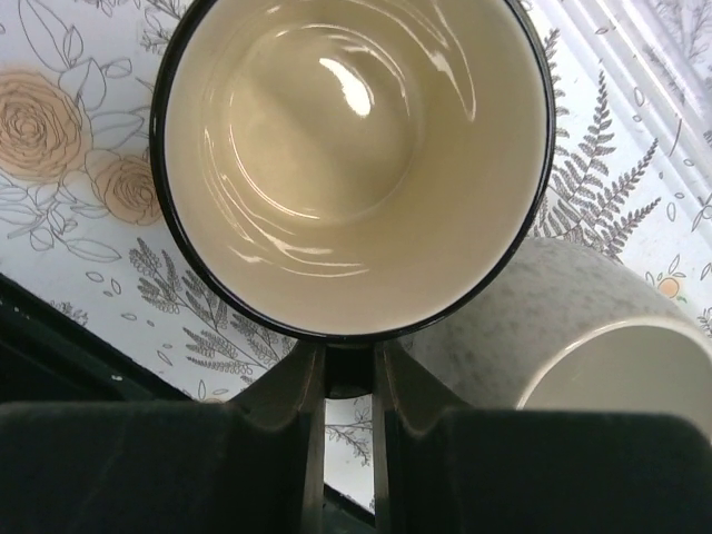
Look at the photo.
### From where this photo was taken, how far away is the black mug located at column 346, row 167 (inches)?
5 in

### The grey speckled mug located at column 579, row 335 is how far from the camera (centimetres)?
12 cm

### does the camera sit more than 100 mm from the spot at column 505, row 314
yes

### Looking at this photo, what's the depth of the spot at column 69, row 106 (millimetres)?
159 mm

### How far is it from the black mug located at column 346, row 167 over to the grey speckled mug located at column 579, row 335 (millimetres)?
80 mm

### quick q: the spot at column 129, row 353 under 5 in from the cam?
no

